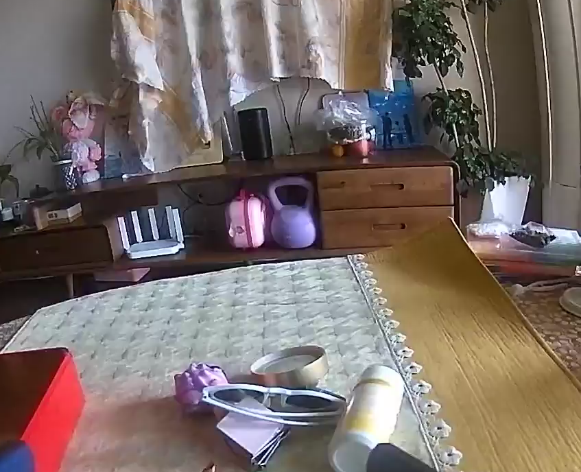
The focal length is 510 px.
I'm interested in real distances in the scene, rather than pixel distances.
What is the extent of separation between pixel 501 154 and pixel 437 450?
1.66 meters

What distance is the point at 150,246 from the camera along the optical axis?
6.814ft

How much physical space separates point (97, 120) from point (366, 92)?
1.16m

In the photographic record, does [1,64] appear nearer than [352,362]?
No

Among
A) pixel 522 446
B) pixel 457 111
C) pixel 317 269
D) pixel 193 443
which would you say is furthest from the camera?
pixel 457 111

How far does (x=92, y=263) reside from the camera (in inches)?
78.69

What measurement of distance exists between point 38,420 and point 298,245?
5.162 feet

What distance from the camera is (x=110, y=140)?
2.15 m

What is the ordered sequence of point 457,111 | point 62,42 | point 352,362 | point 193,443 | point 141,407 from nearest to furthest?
point 193,443 → point 141,407 → point 352,362 → point 457,111 → point 62,42

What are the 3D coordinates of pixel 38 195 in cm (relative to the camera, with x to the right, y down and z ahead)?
(-112.7, -21.5, 212.2)

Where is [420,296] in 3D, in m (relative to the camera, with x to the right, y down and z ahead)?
(0.180, 0.077, 0.685)

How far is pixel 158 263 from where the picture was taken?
2.00m

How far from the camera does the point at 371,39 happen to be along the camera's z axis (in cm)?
189.2

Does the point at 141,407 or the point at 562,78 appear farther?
the point at 562,78

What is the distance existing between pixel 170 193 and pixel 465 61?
1329 mm

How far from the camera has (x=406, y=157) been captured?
1.91 m

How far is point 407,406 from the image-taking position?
1.474 feet

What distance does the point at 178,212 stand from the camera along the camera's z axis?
2153 millimetres

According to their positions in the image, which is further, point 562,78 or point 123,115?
point 123,115

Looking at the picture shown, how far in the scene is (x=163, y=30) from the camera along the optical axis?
1936 mm

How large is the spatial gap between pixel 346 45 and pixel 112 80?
3.256ft

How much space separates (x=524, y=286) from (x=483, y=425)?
342 millimetres

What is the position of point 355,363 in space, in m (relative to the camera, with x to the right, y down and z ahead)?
(0.071, 0.133, 0.530)
